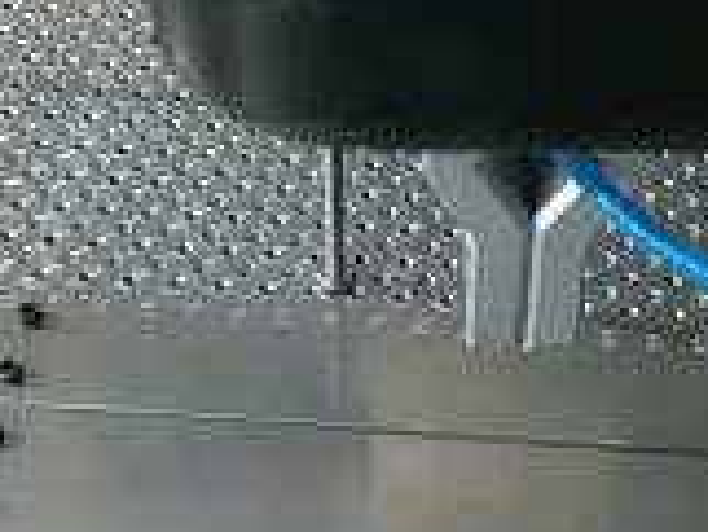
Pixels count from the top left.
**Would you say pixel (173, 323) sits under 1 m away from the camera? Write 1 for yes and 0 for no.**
1

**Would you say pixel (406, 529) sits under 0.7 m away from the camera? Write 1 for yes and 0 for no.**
1

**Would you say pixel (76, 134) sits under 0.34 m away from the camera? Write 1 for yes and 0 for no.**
0

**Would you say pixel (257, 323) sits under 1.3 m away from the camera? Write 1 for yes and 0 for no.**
1

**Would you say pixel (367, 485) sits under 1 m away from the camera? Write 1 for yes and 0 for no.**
1

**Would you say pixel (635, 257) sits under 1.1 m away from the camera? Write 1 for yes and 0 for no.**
1

